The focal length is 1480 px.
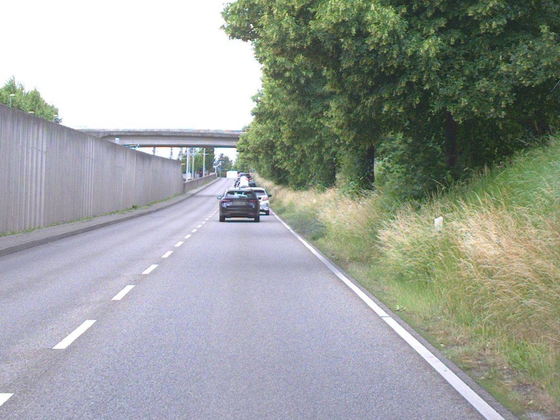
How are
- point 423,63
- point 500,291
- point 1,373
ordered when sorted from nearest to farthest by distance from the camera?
point 1,373
point 500,291
point 423,63

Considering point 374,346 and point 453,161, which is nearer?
point 374,346

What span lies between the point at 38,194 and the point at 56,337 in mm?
27351

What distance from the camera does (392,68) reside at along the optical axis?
27.0 meters

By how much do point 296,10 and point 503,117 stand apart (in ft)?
14.5

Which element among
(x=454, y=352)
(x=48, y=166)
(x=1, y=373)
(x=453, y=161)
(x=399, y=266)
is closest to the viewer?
(x=1, y=373)

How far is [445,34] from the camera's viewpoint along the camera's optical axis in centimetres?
2663

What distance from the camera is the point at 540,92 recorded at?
2673cm

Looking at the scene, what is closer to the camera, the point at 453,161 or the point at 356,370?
the point at 356,370

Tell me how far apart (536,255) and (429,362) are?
2.44 meters

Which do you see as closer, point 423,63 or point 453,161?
point 423,63

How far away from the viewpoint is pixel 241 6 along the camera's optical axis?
29.0 metres

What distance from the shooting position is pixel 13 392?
1088 centimetres

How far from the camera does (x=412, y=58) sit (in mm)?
26466

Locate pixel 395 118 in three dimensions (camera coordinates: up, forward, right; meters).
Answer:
(1.88, 30.85, 2.40)

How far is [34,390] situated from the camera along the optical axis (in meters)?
11.1

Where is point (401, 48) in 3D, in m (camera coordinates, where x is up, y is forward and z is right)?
(2.84, 26.32, 2.15)

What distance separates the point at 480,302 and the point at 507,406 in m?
6.42

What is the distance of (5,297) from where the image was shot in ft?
65.6

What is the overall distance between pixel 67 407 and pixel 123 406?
1.31ft

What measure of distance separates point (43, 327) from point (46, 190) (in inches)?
1084

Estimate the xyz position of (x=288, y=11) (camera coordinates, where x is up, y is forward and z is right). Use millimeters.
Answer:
(3728, 28072, 167)

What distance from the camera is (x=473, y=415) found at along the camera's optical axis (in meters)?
10.0
